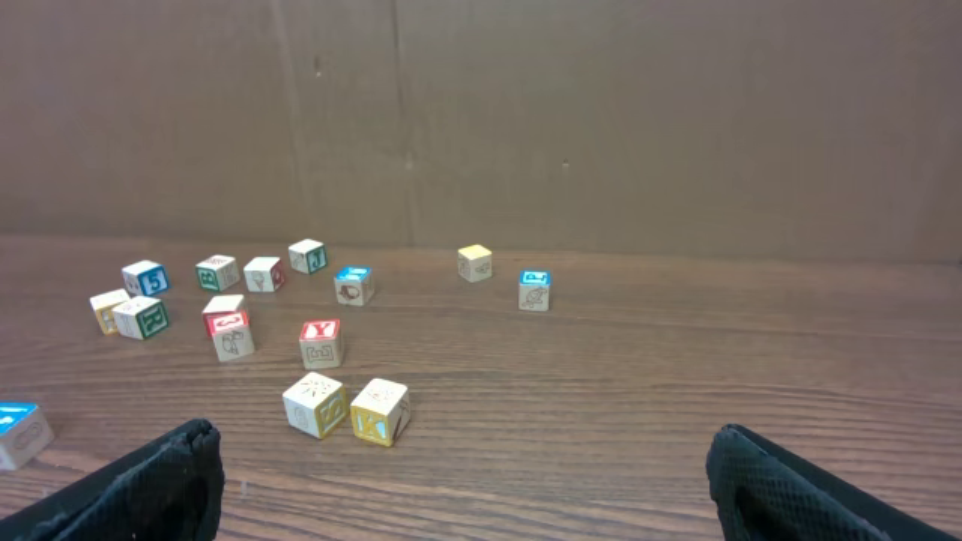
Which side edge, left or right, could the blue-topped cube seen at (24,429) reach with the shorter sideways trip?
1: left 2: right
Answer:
1
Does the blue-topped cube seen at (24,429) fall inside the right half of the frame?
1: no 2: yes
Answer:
1
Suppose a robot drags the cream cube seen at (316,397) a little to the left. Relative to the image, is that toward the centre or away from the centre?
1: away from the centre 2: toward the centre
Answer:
1
